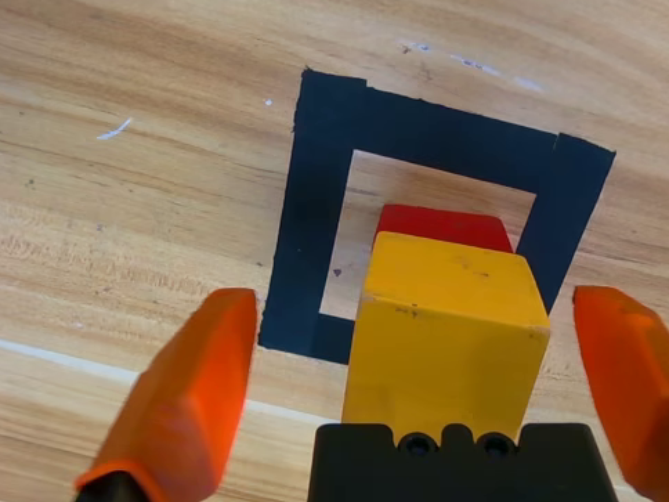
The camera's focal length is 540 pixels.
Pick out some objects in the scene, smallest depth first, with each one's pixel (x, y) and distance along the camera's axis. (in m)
- yellow block: [445, 333]; 0.111 m
- red block: [488, 233]; 0.172 m

